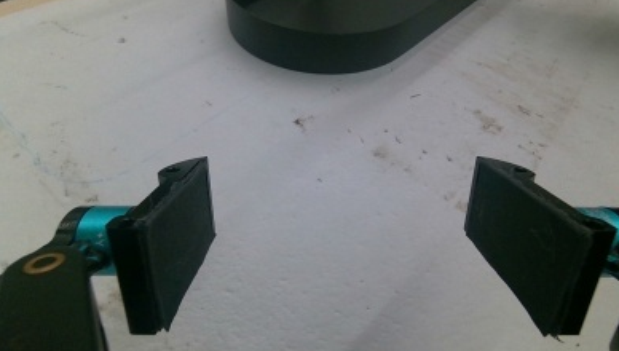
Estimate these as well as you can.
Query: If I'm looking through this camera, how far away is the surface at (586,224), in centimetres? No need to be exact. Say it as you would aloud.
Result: seven centimetres
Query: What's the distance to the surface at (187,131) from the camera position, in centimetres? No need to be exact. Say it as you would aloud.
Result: twenty centimetres
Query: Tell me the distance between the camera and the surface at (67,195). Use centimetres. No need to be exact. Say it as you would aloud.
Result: seventeen centimetres
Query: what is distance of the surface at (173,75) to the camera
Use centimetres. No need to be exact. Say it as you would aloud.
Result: twenty-three centimetres
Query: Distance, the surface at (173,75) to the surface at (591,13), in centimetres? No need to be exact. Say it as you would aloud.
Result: thirty-seven centimetres
